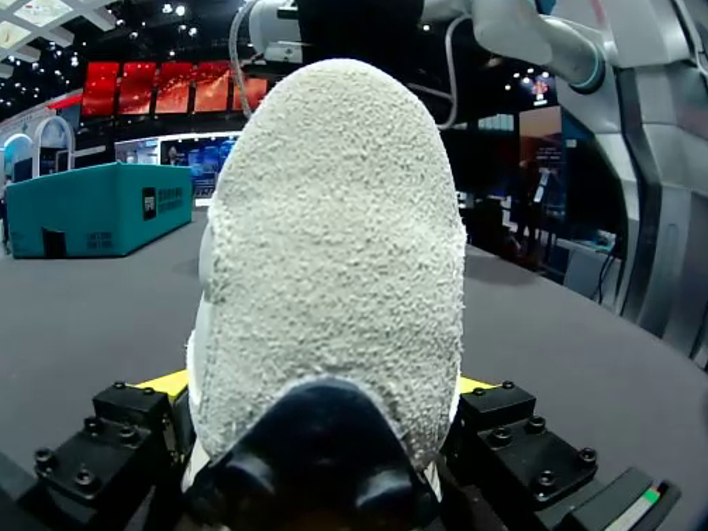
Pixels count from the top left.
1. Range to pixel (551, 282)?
approx. 35.8 centimetres
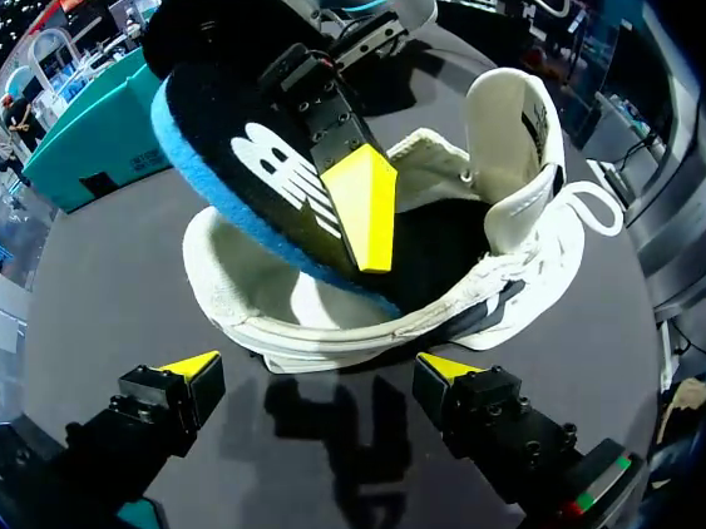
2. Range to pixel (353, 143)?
approx. 8.5 centimetres
